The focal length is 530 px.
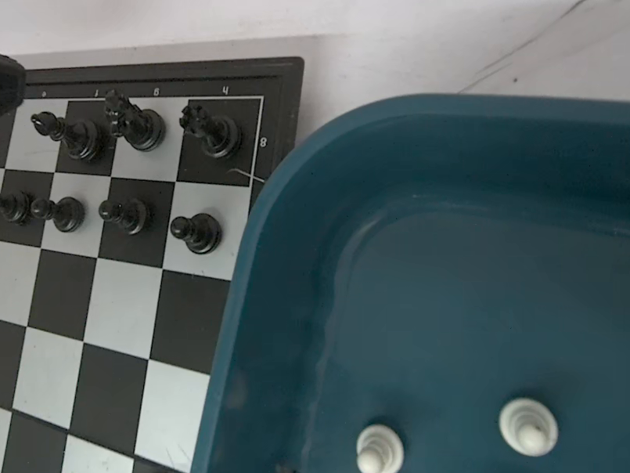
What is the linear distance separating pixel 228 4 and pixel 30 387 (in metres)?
0.195

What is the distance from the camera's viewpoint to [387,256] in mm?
207

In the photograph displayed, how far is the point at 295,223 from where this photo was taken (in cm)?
17.4

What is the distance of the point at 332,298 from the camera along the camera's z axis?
20.9 centimetres

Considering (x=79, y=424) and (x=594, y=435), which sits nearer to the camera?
(x=594, y=435)

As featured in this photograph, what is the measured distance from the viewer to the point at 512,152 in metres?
0.162

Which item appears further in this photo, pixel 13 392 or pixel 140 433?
pixel 13 392

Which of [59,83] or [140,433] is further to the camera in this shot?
[59,83]

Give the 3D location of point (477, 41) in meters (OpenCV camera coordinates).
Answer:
(0.060, -0.071, 0.212)

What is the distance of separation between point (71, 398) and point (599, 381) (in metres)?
0.199

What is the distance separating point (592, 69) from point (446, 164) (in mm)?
65

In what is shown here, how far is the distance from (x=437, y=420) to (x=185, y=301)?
0.101m

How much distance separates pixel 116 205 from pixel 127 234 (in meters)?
0.023

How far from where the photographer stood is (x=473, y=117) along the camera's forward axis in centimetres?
14.5

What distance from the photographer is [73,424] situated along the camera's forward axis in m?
0.220

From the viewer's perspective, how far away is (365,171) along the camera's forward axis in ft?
0.593

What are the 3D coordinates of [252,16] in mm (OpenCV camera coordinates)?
(-31, -98, 242)

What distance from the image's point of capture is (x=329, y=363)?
0.209 m

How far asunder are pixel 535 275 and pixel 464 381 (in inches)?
1.63

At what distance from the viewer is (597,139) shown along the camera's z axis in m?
0.144

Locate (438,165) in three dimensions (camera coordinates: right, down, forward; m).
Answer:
(0.039, -0.023, 0.184)

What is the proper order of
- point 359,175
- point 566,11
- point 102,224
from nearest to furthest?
point 359,175 < point 566,11 < point 102,224

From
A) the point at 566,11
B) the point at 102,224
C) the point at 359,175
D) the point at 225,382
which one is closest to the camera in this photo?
the point at 225,382
